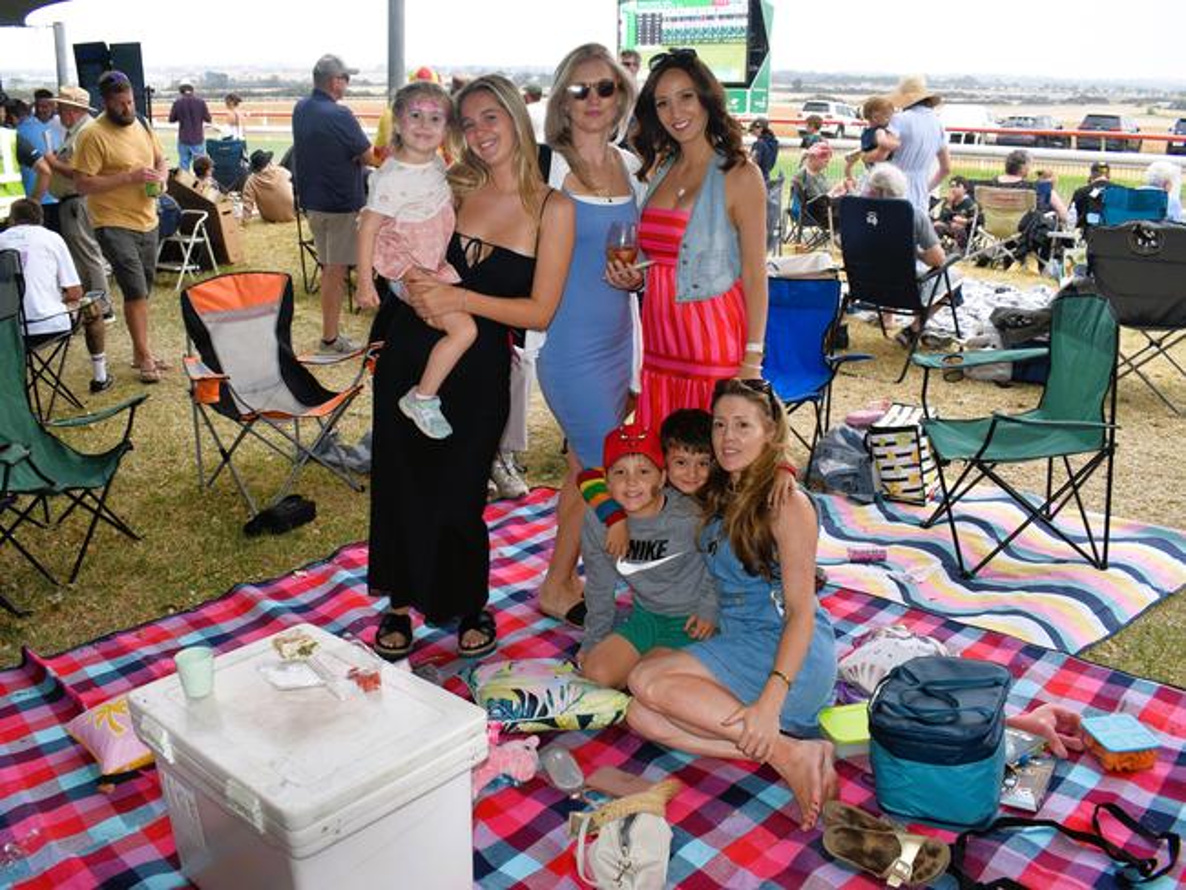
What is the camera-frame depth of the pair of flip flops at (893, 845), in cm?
234.0
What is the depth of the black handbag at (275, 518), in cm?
426.2
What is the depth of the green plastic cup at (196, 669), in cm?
213.3
